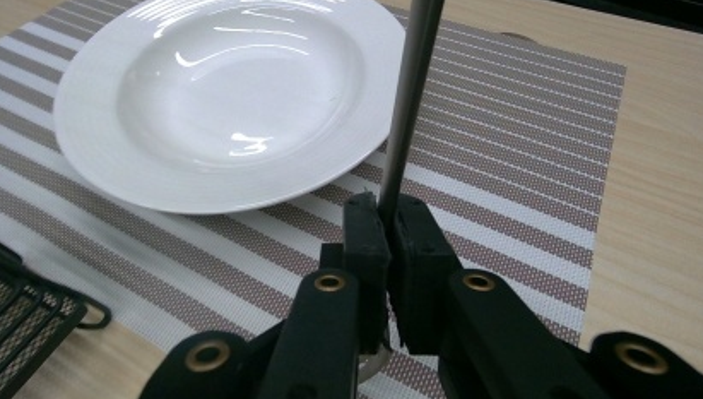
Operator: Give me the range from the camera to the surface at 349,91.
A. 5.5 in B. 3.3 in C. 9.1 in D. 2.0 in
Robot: C
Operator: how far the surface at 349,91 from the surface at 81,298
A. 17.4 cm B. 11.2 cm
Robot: A
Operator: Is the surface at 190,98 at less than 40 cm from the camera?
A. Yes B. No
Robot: A
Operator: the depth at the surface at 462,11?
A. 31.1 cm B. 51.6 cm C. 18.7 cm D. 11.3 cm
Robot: A
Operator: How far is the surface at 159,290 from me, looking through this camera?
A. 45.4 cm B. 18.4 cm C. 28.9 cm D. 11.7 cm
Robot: B
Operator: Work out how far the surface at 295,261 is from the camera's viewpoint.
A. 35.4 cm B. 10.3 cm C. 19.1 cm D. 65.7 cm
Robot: C
